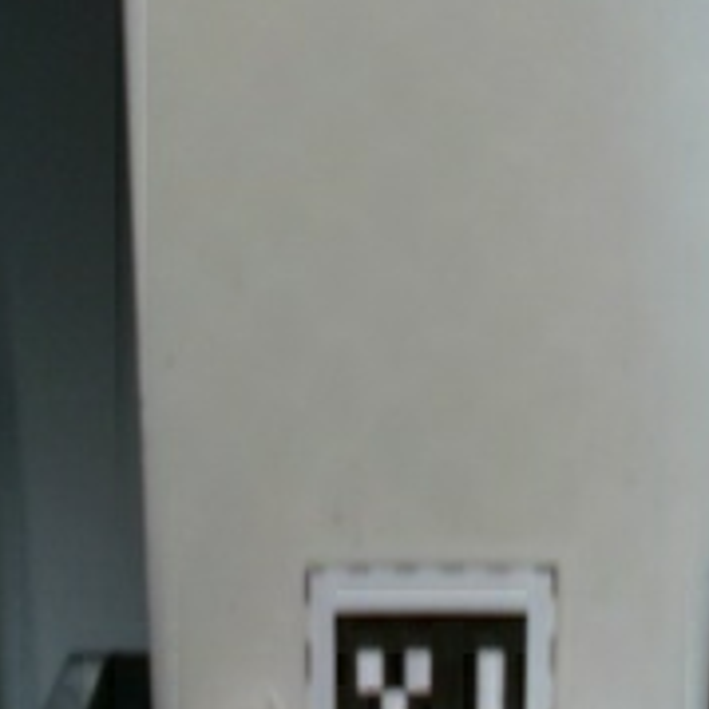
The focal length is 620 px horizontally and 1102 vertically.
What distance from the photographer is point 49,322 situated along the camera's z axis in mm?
252

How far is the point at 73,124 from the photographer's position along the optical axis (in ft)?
0.798

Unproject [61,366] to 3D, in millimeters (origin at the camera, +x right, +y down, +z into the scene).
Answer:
(-117, 3, 254)

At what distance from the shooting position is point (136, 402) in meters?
0.258

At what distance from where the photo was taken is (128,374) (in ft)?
0.838

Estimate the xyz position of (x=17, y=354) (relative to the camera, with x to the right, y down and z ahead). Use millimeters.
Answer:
(-133, 0, 253)

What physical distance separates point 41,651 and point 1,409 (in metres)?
0.060

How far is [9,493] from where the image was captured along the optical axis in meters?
0.260

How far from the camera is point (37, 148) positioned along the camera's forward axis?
9.62 inches

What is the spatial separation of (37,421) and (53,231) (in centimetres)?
4.4

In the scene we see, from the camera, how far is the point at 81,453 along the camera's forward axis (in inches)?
10.17

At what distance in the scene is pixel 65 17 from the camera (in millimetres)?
239

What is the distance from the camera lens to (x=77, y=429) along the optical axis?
0.843 feet

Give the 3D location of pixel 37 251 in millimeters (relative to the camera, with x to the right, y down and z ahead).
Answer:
(-123, -23, 249)
